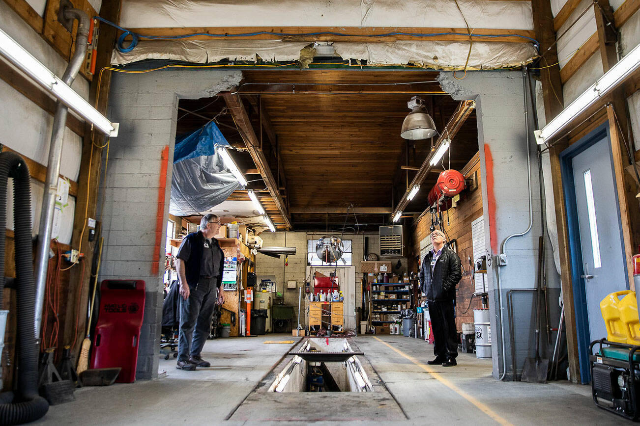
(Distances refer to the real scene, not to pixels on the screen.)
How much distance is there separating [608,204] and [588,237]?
0.45 m

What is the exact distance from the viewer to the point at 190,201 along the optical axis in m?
7.35

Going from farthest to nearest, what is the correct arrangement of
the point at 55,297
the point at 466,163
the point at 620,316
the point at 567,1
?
the point at 466,163
the point at 567,1
the point at 55,297
the point at 620,316

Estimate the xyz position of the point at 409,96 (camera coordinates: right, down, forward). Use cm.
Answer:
(162, -213, 793)

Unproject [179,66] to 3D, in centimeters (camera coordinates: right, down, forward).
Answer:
(-156, -164, 485)

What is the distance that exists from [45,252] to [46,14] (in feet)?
6.72

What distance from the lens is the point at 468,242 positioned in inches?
314

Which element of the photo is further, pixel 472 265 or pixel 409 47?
pixel 472 265

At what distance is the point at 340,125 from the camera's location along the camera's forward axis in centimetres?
935

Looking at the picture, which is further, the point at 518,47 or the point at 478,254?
the point at 478,254

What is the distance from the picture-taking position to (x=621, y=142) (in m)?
3.49

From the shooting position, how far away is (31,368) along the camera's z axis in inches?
118

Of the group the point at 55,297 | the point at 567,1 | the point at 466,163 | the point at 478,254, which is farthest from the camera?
the point at 466,163

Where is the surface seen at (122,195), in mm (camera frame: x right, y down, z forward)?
(-2041, -181, 4504)

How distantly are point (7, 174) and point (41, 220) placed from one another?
760 millimetres

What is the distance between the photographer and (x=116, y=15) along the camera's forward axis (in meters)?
4.77

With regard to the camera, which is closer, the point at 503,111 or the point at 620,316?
the point at 620,316

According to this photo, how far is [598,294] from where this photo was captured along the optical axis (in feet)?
13.3

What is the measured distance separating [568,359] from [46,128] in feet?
17.0

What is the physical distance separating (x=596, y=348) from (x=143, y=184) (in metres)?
4.63

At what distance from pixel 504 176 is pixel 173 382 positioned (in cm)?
385

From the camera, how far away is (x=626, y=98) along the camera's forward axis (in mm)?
3529

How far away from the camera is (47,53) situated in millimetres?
3791
